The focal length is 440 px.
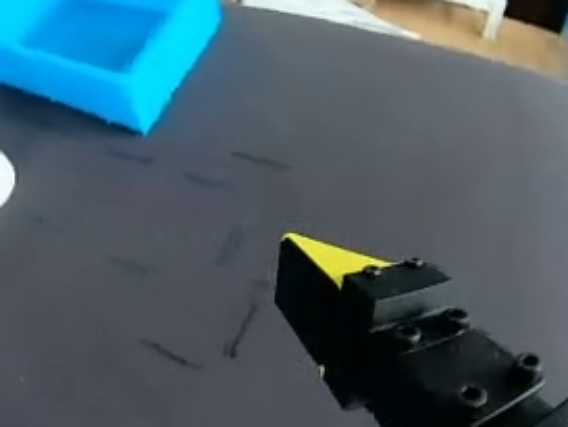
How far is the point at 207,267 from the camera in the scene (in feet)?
0.997

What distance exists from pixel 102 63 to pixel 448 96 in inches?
13.31

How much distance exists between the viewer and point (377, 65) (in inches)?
15.41

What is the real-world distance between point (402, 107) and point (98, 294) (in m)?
0.285

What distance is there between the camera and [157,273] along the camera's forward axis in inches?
11.79

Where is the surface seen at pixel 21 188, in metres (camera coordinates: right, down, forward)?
(-0.217, -0.013, 0.324)

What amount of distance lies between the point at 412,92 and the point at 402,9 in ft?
4.280

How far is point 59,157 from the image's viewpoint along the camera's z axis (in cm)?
34.2

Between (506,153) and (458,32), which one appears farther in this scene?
(458,32)

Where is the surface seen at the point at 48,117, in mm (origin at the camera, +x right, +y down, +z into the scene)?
(-218, -85, 361)

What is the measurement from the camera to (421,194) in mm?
334

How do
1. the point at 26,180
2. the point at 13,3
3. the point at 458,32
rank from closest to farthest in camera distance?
the point at 26,180 < the point at 13,3 < the point at 458,32

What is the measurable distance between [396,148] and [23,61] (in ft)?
1.094

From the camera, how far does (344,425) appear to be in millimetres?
259

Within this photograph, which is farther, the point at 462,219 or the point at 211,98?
the point at 211,98

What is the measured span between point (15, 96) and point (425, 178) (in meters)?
0.394

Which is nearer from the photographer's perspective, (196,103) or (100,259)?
(100,259)

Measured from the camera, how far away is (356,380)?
84 mm

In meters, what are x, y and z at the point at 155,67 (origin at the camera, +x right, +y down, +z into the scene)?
(-0.100, -0.114, 0.321)

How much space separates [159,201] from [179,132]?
2.59 inches

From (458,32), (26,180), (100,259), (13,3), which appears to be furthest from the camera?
(458,32)

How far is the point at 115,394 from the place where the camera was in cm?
25.8

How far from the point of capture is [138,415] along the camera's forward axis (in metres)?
0.254
